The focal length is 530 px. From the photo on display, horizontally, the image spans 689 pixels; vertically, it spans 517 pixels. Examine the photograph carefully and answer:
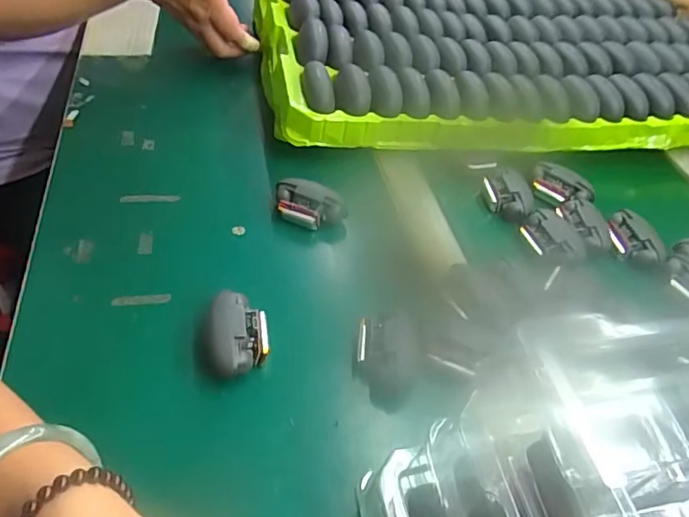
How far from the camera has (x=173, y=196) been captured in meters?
0.458

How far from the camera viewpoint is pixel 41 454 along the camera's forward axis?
22.7 centimetres

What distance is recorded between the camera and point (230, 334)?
0.339 m

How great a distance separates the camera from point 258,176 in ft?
1.606

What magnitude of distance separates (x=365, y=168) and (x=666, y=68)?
378 millimetres

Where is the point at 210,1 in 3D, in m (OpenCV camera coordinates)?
(-0.143, -0.274, 0.560)

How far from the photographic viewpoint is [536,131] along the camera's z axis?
20.83 inches

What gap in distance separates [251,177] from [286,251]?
94 mm

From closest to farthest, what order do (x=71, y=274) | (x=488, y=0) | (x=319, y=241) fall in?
(x=71, y=274)
(x=319, y=241)
(x=488, y=0)

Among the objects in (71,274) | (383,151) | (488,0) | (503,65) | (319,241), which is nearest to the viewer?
(71,274)

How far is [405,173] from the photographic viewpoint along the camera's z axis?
0.517 meters

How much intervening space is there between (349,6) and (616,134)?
329 millimetres

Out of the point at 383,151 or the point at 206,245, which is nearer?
the point at 206,245

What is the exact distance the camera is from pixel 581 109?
21.13 inches

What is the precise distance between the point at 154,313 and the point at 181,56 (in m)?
0.393

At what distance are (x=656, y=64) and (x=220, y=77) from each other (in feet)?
1.638

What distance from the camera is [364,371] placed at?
0.359 metres

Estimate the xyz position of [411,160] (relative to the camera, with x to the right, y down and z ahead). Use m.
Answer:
(0.066, -0.096, 0.517)

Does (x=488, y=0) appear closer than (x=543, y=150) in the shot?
No

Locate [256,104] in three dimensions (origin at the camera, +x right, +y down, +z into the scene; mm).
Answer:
(-98, -171, 583)

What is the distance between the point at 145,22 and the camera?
2.094 feet

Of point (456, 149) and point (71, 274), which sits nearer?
point (71, 274)

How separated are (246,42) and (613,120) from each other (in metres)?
0.408
